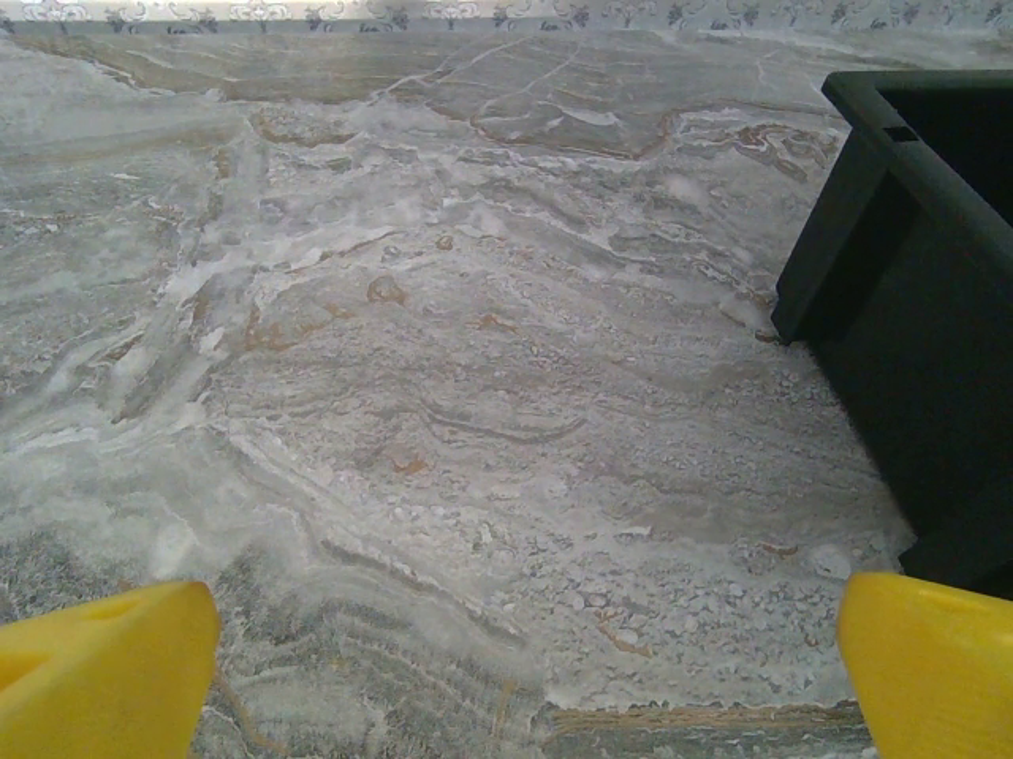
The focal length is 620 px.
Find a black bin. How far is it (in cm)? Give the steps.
Position in the image: (895, 285)
Endpoints: (892, 73), (892, 492)
Span in pixels = 492 - 73 = 419 px
Real span: about 12.1 cm
Depth = focal length * real span / span in pixels = 620 * 12.1 / 419 = 17.9 cm
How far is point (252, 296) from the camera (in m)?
0.223
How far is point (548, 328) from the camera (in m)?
0.219
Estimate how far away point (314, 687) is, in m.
0.145
